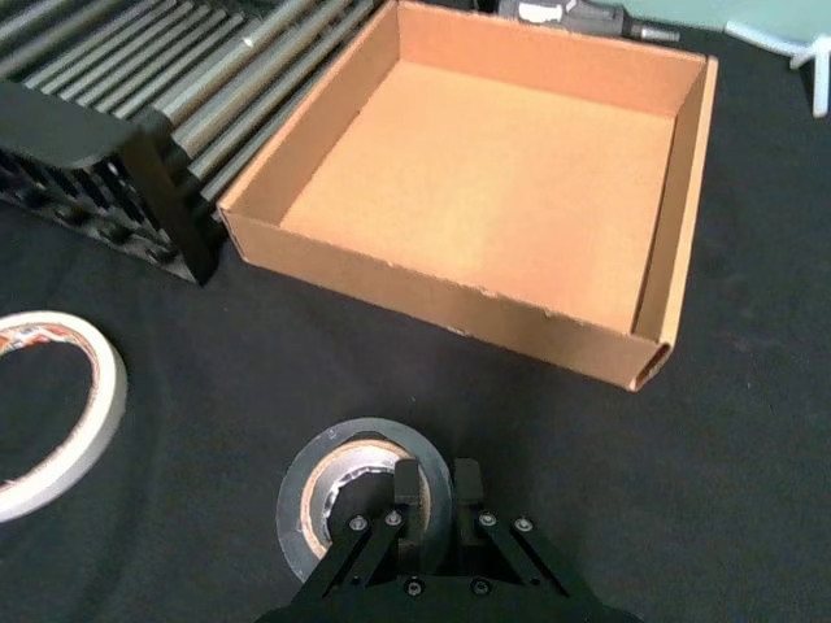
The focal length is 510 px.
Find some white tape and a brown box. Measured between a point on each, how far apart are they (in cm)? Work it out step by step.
White tape: pixel (24, 493), depth ≈ 19.5 cm
Brown box: pixel (483, 175), depth ≈ 29.3 cm
Offset across the image ≈ 24.1 cm
Depth offset = 29.3 − 19.5 = 9.8 cm
Straight-line distance = √(offset across the image² + depth offset²) = √(24.1² + 9.8²) = 26.0 cm
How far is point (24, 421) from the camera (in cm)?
22.0
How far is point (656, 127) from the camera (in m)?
0.31
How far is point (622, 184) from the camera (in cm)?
28.7
